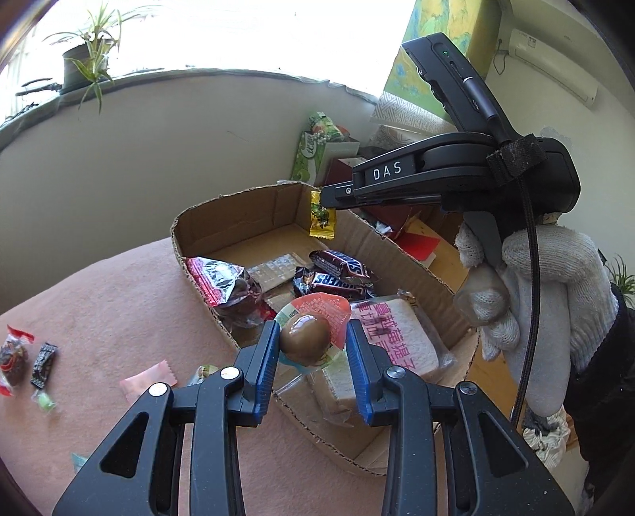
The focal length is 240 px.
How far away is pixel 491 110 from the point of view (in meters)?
0.069

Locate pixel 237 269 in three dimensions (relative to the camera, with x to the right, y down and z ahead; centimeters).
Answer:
(-5.6, 0.4, 17.7)

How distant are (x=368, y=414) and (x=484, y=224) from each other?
0.361 ft

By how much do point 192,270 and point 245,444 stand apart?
0.442 ft

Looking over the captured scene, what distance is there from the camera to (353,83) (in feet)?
2.385

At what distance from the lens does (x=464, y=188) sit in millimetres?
94

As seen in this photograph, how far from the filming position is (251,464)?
12.6 centimetres

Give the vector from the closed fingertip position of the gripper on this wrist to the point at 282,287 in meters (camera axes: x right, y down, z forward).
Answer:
(-0.031, -0.010, 0.114)

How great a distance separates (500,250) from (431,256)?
773 mm

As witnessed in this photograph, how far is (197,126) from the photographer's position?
0.508 metres

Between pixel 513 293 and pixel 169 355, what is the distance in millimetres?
245

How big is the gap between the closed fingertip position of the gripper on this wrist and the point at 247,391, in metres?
0.063

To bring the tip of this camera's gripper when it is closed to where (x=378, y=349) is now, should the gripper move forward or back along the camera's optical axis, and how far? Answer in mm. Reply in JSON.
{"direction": "back", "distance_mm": 37}

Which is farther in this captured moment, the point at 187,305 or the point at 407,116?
the point at 407,116

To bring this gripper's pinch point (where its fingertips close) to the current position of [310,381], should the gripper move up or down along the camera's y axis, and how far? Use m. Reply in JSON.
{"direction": "down", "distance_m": 0.052}

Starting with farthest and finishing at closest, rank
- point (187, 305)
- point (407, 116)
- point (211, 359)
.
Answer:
1. point (407, 116)
2. point (187, 305)
3. point (211, 359)

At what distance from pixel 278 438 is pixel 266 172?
78.6 cm

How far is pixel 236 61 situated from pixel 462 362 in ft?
2.446

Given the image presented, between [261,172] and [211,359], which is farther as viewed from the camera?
[261,172]

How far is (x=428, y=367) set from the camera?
169mm

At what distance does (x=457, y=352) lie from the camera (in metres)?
0.183

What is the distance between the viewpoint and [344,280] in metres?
0.224

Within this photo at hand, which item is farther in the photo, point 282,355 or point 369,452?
point 369,452

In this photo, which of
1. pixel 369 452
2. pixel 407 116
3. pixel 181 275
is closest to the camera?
pixel 369 452

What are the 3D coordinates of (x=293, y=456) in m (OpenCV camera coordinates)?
(-0.015, 0.141, 0.138)

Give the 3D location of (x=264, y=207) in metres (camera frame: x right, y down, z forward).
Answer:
(-0.057, -0.065, 0.277)

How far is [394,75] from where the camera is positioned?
2.484 feet
